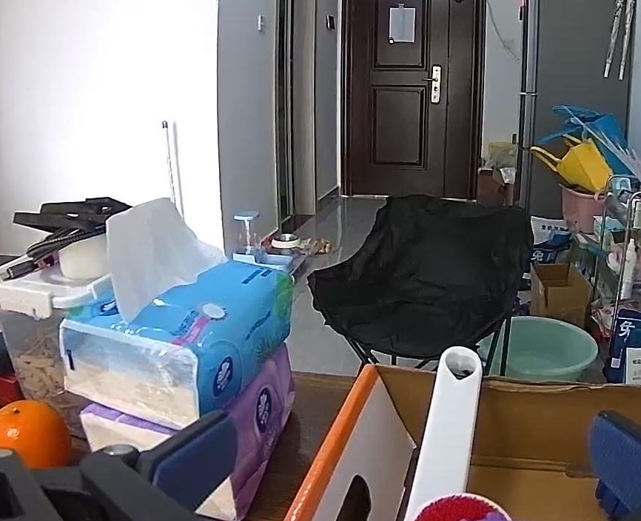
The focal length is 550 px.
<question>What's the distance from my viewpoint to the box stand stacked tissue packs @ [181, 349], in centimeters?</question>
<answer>The box stand stacked tissue packs @ [181, 349] sits about 28 centimeters away.</answer>
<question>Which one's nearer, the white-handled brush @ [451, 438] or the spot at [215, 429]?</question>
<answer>The spot at [215, 429], it seems.</answer>
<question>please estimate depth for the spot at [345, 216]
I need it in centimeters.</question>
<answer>Roughly 402 centimeters from the viewpoint.</answer>
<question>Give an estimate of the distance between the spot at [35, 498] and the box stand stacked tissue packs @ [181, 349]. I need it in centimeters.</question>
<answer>They're about 20 centimeters apart.</answer>
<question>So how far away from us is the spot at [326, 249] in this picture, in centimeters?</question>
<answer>Roughly 300 centimeters.</answer>
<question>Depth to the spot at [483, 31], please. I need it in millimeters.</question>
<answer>It's about 4021 millimeters away.</answer>
